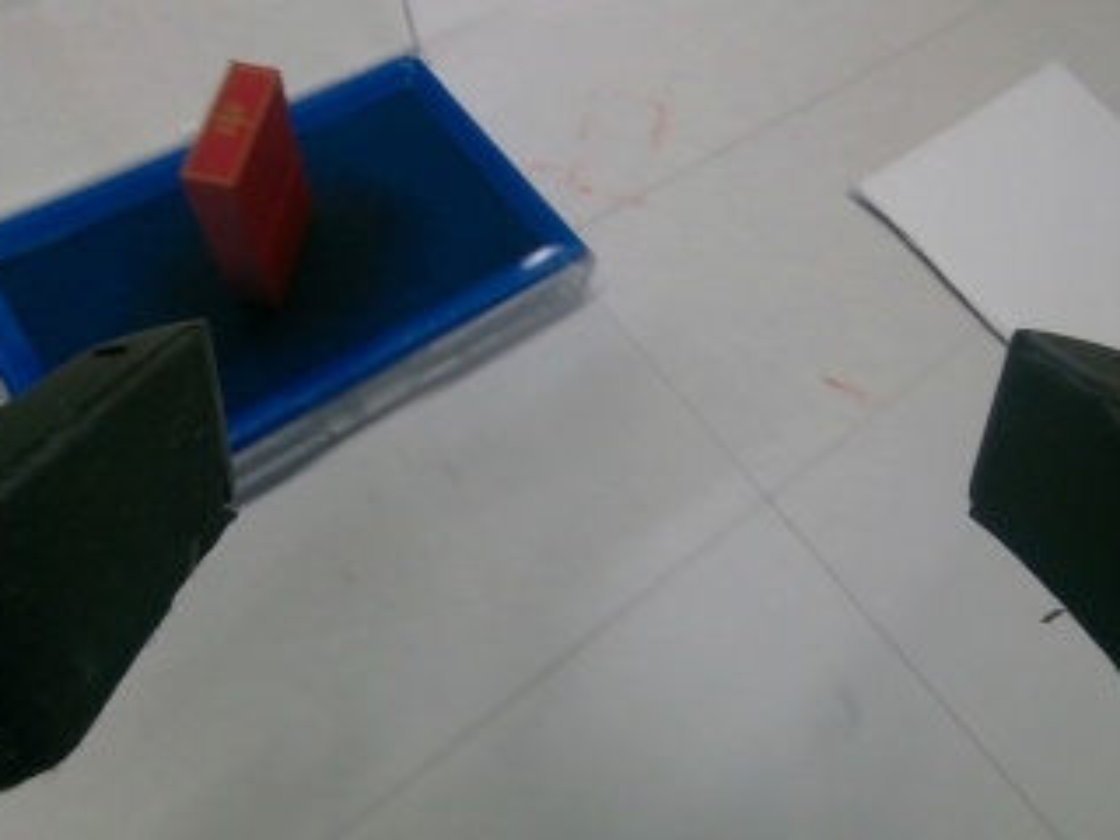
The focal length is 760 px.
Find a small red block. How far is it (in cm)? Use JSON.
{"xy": [243, 176], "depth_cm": 14.8}
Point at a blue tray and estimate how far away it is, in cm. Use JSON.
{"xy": [439, 236], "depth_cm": 19.5}
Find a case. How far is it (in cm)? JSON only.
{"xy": [40, 96], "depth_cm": 21.8}
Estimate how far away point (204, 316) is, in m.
0.18
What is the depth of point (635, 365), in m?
0.20
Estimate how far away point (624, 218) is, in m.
0.22
